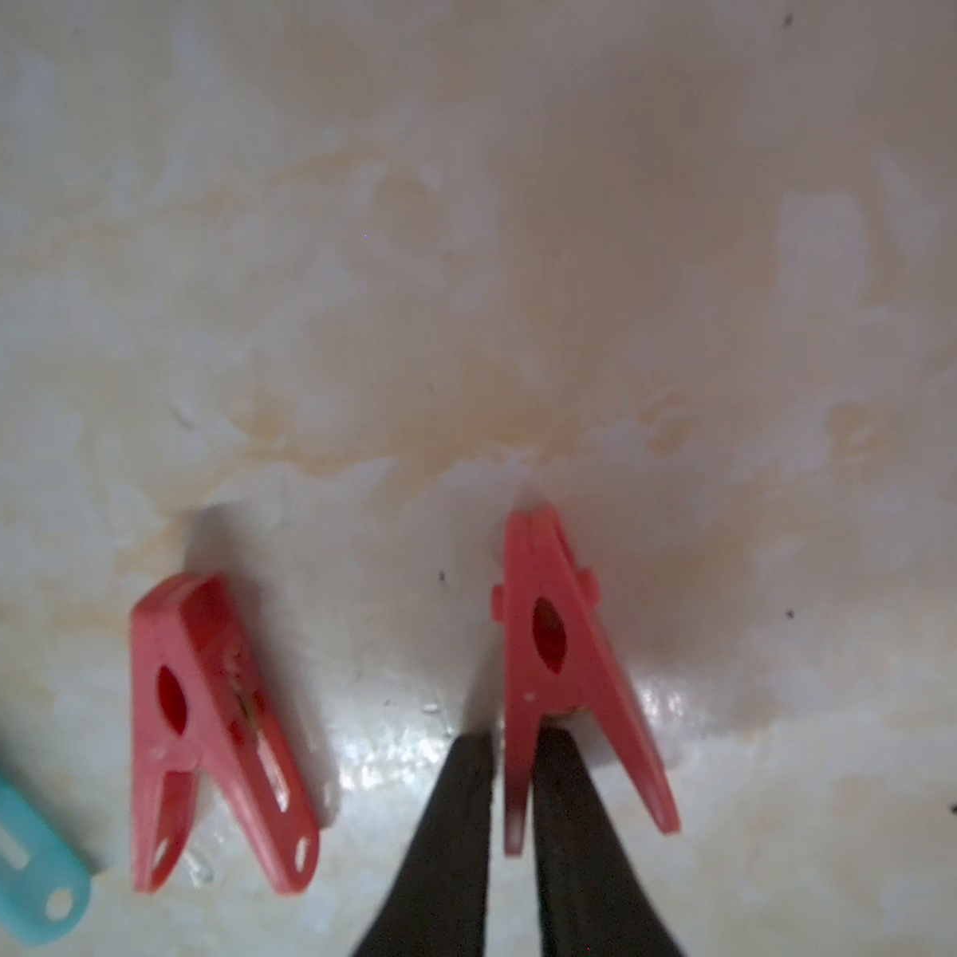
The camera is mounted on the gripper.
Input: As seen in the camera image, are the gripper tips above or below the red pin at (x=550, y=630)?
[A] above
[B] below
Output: [B]
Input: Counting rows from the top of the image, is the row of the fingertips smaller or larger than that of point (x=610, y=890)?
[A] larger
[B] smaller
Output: [B]
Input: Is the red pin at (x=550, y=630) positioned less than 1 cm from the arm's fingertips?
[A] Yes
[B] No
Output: [B]
